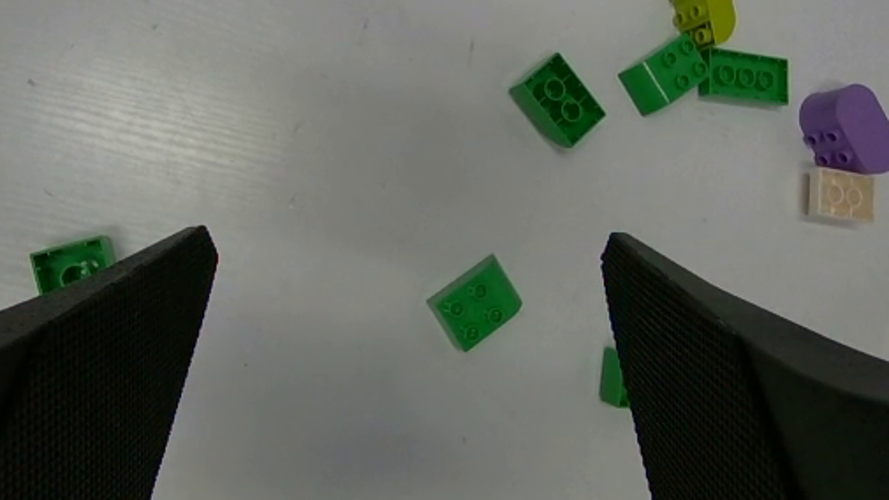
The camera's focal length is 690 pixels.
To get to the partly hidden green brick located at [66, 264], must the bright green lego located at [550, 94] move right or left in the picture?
left
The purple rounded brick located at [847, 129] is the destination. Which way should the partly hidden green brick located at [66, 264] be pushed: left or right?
right
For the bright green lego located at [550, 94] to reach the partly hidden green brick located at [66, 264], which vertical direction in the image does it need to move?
down
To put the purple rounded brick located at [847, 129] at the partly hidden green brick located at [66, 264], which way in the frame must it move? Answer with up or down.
down
